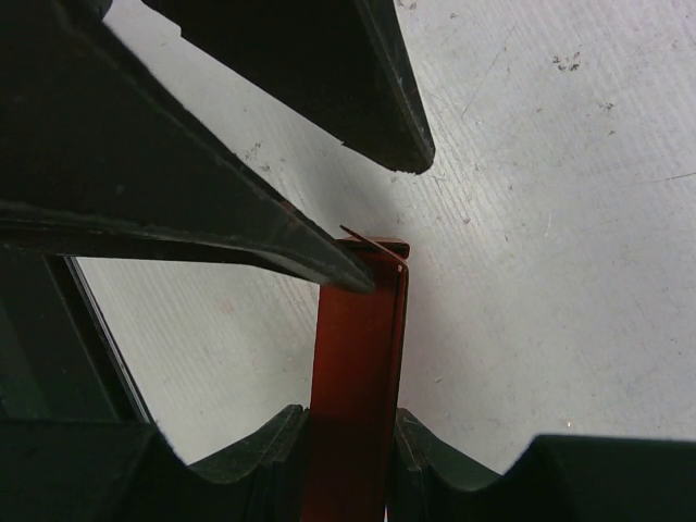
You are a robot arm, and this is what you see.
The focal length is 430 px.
**Question:** How far away from the viewer does point (456, 373) sit? Roughly is fine.
**Answer:** ~20 centimetres

**Question:** How far away from the viewer does point (475, 34) sit? Roughly is fine.
**Answer:** ~20 centimetres

**Question:** How far away from the viewer does point (368, 144) sit? Roughly is fine.
**Answer:** ~12 centimetres

